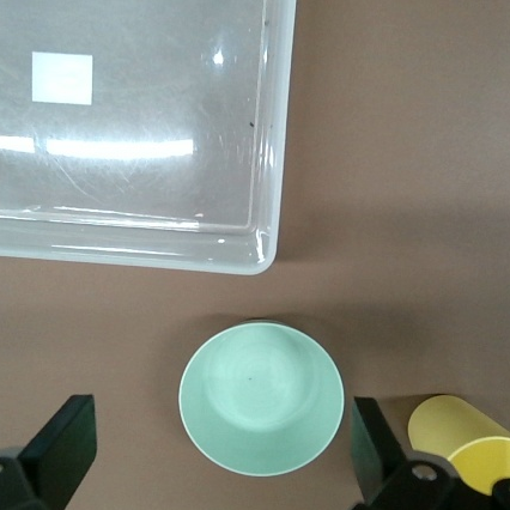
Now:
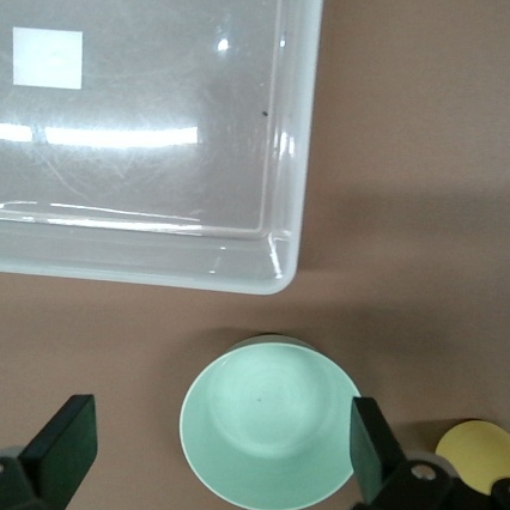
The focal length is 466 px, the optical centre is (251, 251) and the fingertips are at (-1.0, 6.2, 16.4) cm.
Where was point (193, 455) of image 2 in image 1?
[192, 427]
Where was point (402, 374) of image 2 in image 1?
[378, 354]
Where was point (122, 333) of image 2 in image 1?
[126, 319]
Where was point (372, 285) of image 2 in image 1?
[350, 277]
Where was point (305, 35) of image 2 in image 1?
[282, 57]
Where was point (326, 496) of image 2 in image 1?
[308, 461]
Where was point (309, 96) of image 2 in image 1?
[283, 110]
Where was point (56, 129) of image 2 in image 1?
[69, 140]
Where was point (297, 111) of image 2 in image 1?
[276, 123]
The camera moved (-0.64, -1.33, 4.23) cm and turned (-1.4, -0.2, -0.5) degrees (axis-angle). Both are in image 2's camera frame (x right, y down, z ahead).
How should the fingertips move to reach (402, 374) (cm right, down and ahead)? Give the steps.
Same point in image 1: (378, 354)
Lens distortion: small
With the camera's turn undone = (378, 354) rotated by (1.4, 0.2, 0.5) degrees = (378, 343)
Disparity in y = 343 - 374 = -31 px
Pixels from centre = 343 - 251 = 92 px
Depth = (focal length * move down - pixels from centre * move ahead) / disparity = (466 * (-1.33) - 92 * 4.23) / (-31) = (-619.78 - 389.16) / (-31) = -1008.94 / (-31) = 32.5 cm
Right of the camera = (x - centre x) * depth / focal length = (402 - 251) * 32.5 / 466 = 10.5 cm
Down from the camera = (y - centre y) * depth / focal length = (374 - 251) * 32.5 / 466 = 8.6 cm
From the fingertips = (right, down, depth) - fingertips = (10.5, 8.6, 32.5) - (-1.0, 6.2, 16.4) = (11.5, 2.4, 16.1) cm
Would closing now pinch that exact spot? no
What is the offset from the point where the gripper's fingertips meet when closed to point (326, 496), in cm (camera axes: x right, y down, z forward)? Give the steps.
Same point in image 1: (308, 461)
Lens distortion: small
With the camera's turn undone = (308, 461) rotated by (1.4, 0.2, 0.5) degrees = (307, 448)
Disparity in y = 448 - 496 = -48 px
Pixels from centre = 448 - 251 = 197 px
Depth = (focal length * move down - pixels from centre * move ahead) / disparity = (466 * (-1.33) - 197 * 4.23) / (-48) = (-619.78 - 833.31) / (-48) = -1453.09 / (-48) = 30.3 cm
Right of the camera = (x - centre x) * depth / focal length = (326 - 251) * 30.3 / 466 = 4.9 cm
Down from the camera = (y - centre y) * depth / focal length = (496 - 251) * 30.3 / 466 = 15.9 cm
From the fingertips = (right, down, depth) - fingertips = (4.9, 15.9, 30.3) - (-1.0, 6.2, 16.4) = (5.9, 9.7, 13.9) cm
Would closing now pinch that exact spot? no
